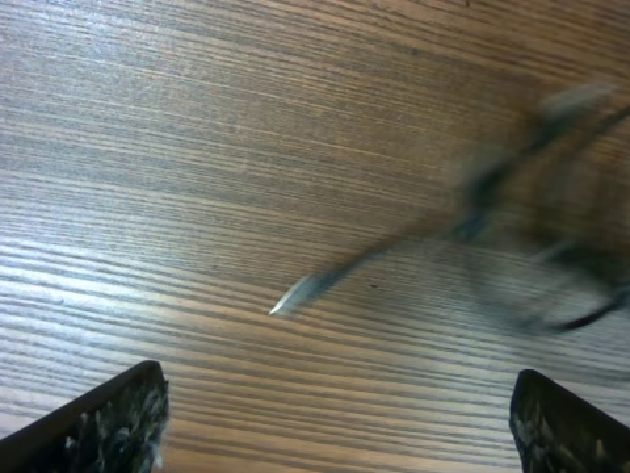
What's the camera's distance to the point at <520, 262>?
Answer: 206 millimeters
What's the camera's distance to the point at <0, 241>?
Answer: 200 millimeters
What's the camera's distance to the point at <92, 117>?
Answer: 180 millimeters
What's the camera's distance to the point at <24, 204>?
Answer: 194 millimeters
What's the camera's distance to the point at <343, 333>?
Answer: 221 millimeters
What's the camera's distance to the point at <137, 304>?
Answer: 213 millimeters
